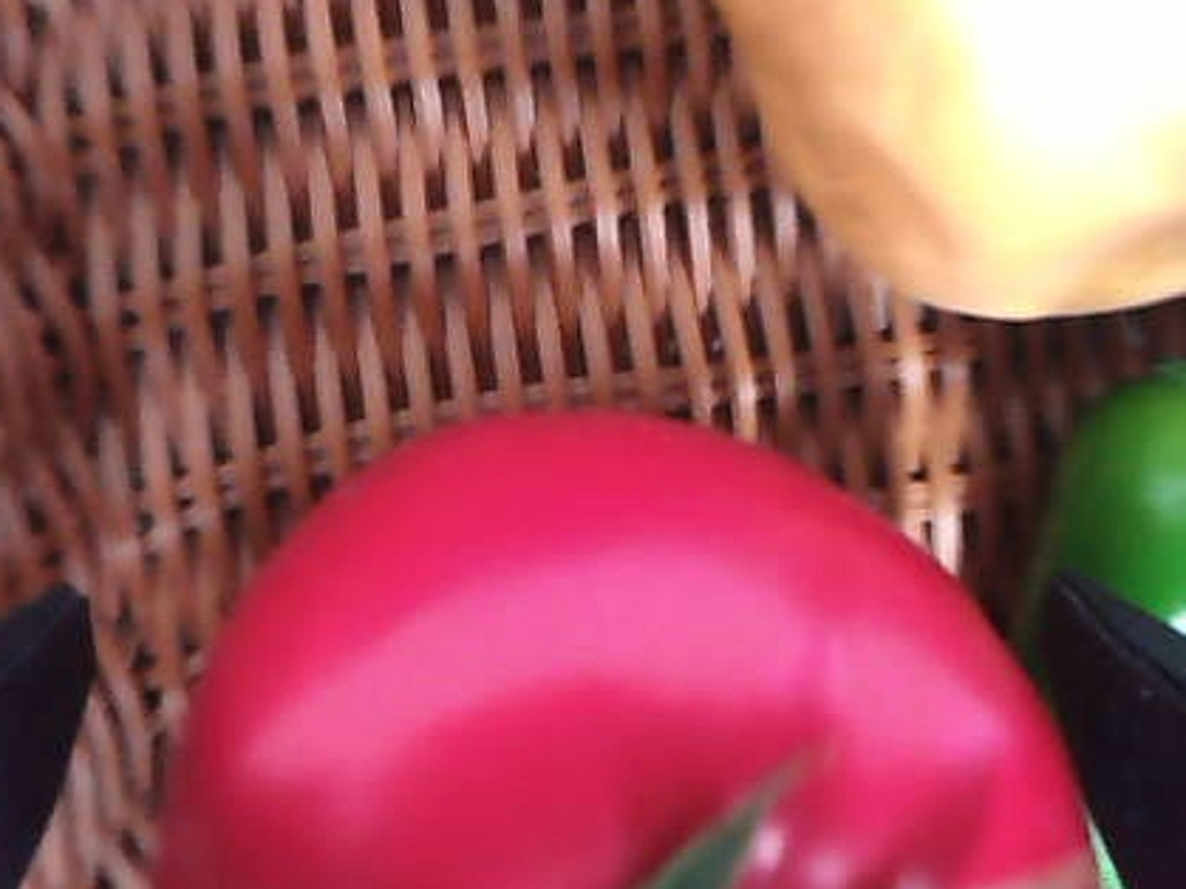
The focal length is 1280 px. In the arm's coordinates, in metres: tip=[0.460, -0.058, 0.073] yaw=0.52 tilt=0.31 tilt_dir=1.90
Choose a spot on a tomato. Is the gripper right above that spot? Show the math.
Tomato: at (624, 717)
Going straight down, the gripper lands at: (583, 616)
Error right in the image ≈ 0.001 m
Error up in the image ≈ 0.004 m
Image right, in the arm's axes = (cos(yaw), sin(yaw)) = (cos(0.52), sin(0.52)) = (0.868, 0.497)
Image up, in the arm's axes = (-sin(yaw), cos(yaw)) = (-0.497, 0.868)
Move = error right * image right + error up * image up = 0.001 * (0.868, 0.497) + 0.004 * (-0.497, 0.868) = (-0.001, 0.004) m
Goal = tip + move = (0.460, -0.058) + (-0.001, 0.004) = (0.459, -0.054) m
Distance to move = sqrt((-0.001)^2 + 0.004^2) = 0.004 m
Lined up (within 0.02 m)? 0.004 < 0.02, so yes
